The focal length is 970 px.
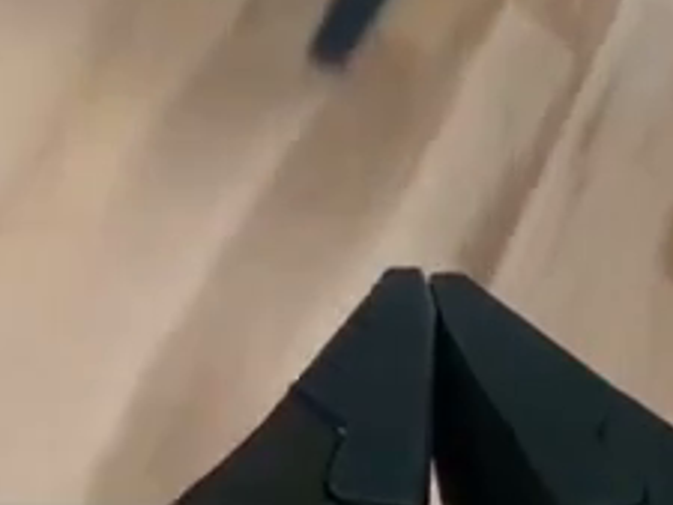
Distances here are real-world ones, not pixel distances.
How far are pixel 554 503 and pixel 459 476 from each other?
0.024 m

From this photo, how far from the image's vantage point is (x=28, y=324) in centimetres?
29.6

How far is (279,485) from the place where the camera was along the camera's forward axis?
2.47 inches

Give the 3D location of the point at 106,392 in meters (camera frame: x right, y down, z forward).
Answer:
(-0.070, 0.042, 0.297)

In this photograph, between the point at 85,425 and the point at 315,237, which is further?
the point at 315,237

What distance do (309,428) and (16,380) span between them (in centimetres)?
23.8

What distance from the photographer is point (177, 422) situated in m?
0.301

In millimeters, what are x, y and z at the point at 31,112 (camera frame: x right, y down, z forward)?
(-101, -47, 317)

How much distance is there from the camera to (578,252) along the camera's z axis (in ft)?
1.224

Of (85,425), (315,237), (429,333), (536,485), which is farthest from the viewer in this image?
(315,237)

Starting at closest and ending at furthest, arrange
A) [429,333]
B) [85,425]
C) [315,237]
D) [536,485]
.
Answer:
[536,485] < [429,333] < [85,425] < [315,237]

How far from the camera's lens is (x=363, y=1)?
307 millimetres

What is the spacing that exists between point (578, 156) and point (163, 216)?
0.562 feet

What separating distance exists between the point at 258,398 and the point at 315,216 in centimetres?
6.7

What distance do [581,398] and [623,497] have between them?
0.049 feet

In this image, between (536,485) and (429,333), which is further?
(429,333)

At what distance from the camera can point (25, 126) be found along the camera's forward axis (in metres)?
0.315

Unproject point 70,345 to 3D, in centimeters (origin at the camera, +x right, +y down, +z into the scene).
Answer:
(-8.1, 2.8, 29.8)

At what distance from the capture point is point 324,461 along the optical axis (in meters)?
0.066

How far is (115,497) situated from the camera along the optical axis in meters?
0.288

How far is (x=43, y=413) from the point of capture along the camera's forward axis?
0.948 feet

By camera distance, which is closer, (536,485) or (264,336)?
(536,485)

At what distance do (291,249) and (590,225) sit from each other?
0.406ft
